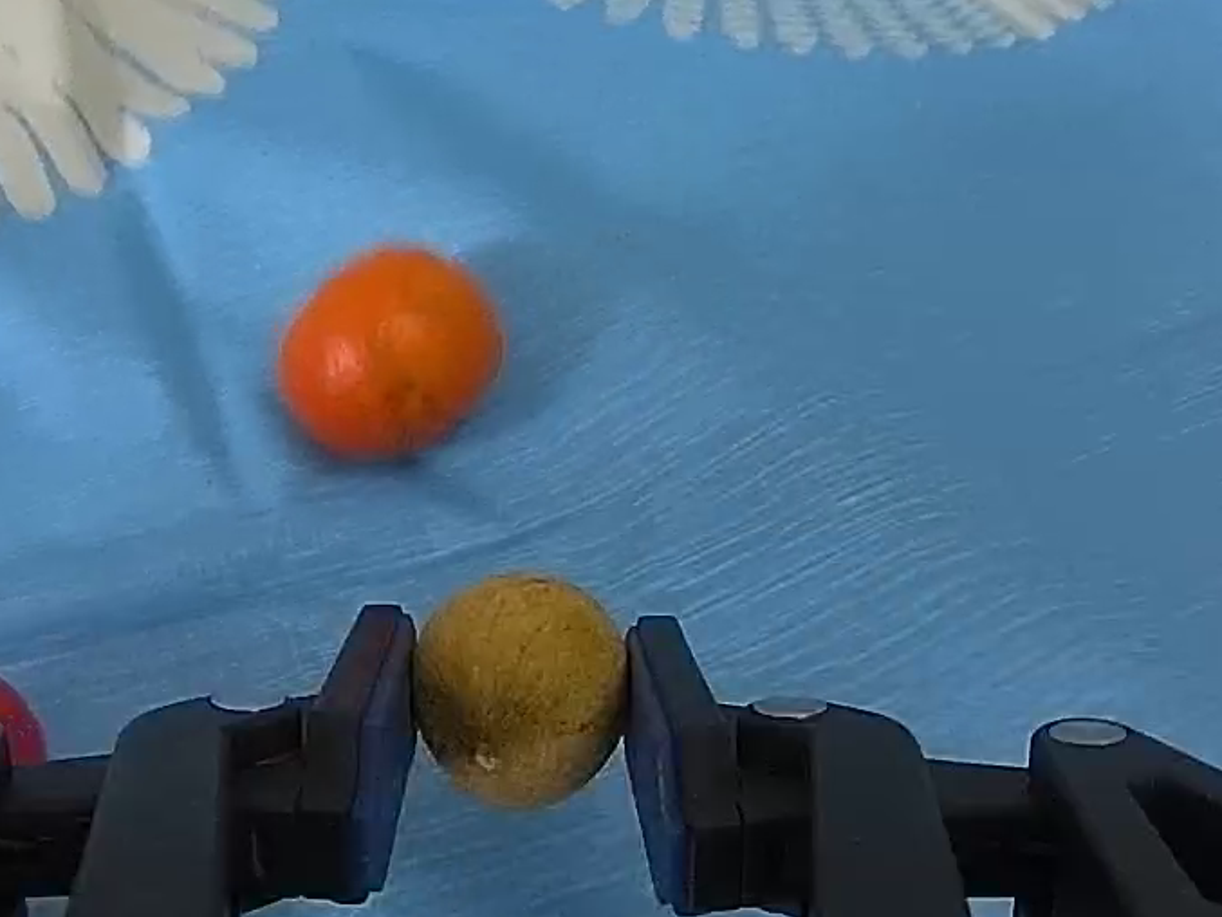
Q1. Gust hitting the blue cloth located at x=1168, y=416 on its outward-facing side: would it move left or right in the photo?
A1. left

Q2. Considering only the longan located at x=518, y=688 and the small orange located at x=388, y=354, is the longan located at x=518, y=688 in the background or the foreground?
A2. the foreground

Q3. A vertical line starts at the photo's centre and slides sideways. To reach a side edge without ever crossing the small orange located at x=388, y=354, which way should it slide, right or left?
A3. right

